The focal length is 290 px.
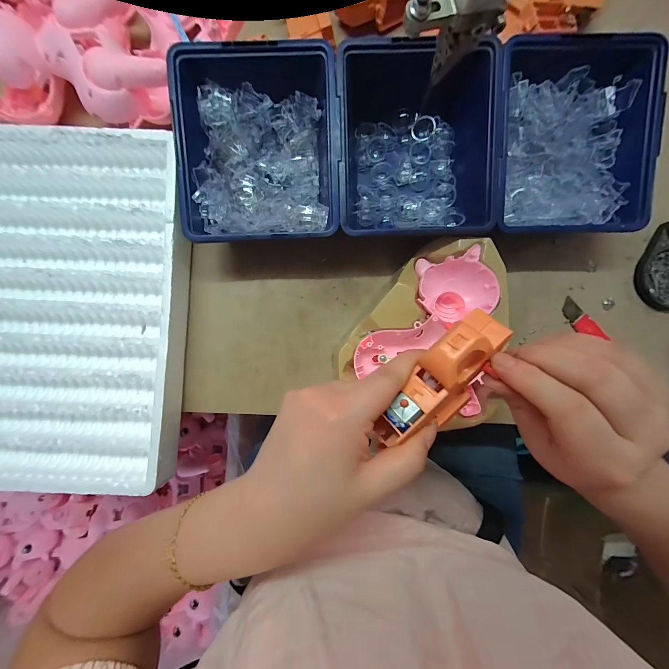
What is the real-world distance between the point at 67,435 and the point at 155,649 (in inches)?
7.91

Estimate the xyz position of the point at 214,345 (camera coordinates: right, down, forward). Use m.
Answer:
(-0.131, 0.012, 0.318)

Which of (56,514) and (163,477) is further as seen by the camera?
(56,514)

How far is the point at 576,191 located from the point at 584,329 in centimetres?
14.4

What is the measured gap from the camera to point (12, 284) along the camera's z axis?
301 millimetres

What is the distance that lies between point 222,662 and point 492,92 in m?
0.460

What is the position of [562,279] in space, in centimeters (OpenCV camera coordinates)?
(25.2, -6.0, 32.3)

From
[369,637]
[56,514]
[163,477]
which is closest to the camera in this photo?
[369,637]

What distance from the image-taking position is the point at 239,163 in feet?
0.974

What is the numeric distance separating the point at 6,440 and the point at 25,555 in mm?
715

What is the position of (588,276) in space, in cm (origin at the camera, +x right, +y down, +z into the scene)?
(28.3, -6.5, 32.5)

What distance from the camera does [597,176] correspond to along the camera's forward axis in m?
0.291

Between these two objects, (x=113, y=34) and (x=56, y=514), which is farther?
(x=56, y=514)

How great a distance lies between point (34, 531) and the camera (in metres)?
0.700

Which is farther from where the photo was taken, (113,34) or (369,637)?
(113,34)

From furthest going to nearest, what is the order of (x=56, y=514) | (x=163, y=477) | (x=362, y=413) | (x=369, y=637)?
(x=56, y=514) > (x=163, y=477) > (x=369, y=637) > (x=362, y=413)

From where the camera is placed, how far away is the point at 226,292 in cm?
31.9

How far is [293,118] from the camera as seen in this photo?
288mm

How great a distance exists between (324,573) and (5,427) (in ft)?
1.149

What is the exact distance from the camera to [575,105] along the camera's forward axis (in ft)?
0.933

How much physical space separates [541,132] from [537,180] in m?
0.044

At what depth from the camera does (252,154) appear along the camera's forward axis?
30.2cm

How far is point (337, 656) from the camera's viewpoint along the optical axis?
0.500 feet
